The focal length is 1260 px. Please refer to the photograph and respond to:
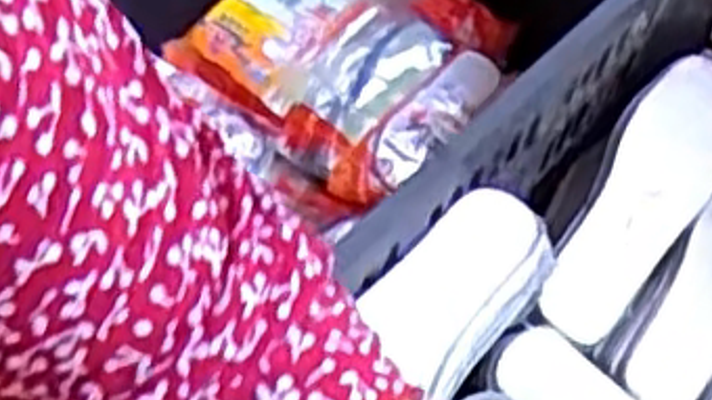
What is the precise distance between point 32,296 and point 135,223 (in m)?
0.030

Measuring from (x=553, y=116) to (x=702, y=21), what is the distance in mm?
128

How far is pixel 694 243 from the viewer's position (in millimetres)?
850

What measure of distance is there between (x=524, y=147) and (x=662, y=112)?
0.480ft

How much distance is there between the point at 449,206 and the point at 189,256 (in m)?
0.459

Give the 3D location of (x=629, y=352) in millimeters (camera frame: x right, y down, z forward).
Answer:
(173, 97, 789)

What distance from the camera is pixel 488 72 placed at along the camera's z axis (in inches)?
42.48

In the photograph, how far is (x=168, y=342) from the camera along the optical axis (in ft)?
1.019

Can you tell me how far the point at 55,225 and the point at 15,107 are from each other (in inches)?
1.19

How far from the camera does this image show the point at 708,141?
0.891m

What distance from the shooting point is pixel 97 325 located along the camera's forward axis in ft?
0.956

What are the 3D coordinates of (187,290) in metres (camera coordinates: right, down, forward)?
(-0.041, 0.022, 0.309)

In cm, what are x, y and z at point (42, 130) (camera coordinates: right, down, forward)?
(-6.4, -1.4, 26.1)

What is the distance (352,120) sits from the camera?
101.8 centimetres

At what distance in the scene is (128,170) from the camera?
288 mm

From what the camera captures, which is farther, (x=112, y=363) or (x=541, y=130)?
(x=541, y=130)

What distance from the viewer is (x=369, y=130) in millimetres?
1016

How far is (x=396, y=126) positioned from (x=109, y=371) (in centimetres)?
73.4

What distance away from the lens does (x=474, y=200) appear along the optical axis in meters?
0.762
